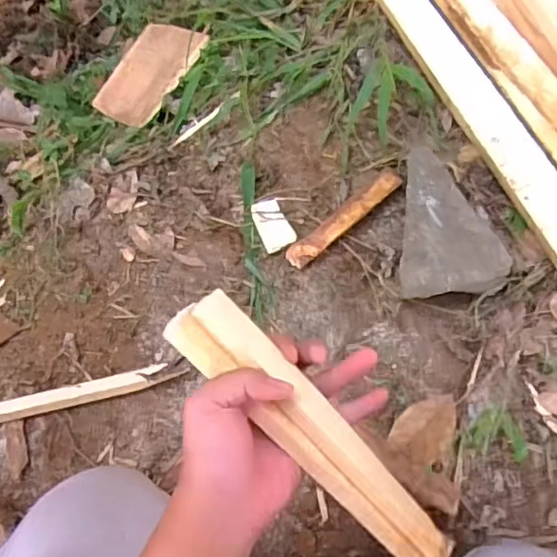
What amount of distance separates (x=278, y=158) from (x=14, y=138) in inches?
23.19

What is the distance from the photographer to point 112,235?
2.711 ft

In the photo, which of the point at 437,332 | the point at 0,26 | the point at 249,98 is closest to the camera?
the point at 437,332

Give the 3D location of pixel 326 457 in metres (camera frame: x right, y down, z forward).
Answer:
(0.034, 0.125, 0.415)

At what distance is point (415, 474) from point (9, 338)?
0.524 m

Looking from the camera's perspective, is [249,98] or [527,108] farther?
[249,98]

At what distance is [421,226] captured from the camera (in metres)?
0.676

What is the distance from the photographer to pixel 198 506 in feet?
1.238

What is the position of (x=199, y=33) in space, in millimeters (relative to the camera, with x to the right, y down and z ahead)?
(-124, -385, 931)

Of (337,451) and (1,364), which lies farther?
(1,364)

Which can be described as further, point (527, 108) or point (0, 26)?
point (0, 26)

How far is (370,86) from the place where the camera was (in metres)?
0.760

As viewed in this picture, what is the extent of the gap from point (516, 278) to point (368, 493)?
385mm

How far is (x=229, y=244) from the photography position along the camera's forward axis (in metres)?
0.768

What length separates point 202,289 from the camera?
75.1 centimetres

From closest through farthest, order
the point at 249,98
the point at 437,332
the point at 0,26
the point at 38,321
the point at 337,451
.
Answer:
the point at 337,451, the point at 437,332, the point at 38,321, the point at 249,98, the point at 0,26

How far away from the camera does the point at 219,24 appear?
2.990 feet

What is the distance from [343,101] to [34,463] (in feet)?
1.910

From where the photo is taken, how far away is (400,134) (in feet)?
2.519

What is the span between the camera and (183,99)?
2.943 ft

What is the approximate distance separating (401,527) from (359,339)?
12.43 inches

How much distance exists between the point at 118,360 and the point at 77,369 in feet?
0.168

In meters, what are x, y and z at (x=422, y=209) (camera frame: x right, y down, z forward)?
(0.164, -0.078, 0.675)
